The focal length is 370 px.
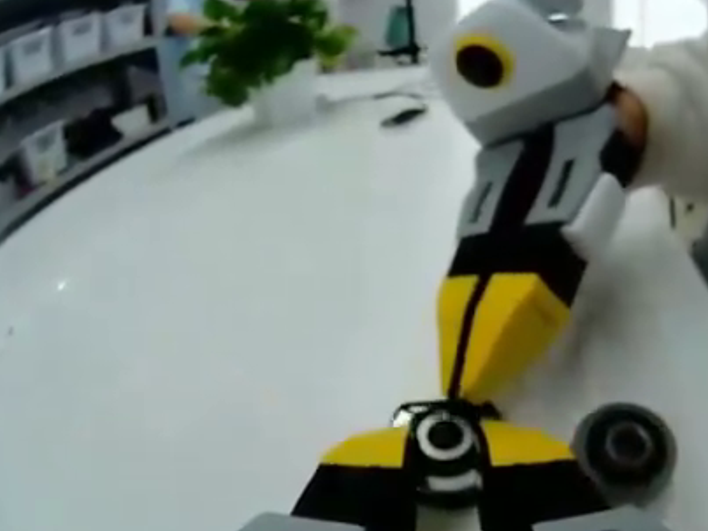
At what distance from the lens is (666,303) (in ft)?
0.52

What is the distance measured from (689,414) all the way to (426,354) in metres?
0.13

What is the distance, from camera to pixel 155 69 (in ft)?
7.46

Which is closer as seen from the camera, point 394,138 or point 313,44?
point 394,138

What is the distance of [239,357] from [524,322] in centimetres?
15.0

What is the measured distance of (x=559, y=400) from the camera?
0.443ft

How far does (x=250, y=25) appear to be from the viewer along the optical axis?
1.902ft

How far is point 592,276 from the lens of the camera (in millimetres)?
195

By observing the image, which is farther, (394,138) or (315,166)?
(394,138)

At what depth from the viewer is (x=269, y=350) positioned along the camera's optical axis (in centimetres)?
19.8

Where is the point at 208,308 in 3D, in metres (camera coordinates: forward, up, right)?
(0.241, -0.029, -0.100)

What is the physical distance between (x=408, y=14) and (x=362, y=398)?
2022 millimetres

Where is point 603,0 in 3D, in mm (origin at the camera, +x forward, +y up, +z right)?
(2935, 3291, 2817)

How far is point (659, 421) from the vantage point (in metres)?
0.09

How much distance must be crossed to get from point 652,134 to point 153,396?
30.5 centimetres

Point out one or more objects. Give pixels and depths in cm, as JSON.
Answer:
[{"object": "metal wheel", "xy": [445, 435], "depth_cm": 11.4}]

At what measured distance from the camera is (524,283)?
0.368 ft

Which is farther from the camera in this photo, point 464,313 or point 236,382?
point 236,382
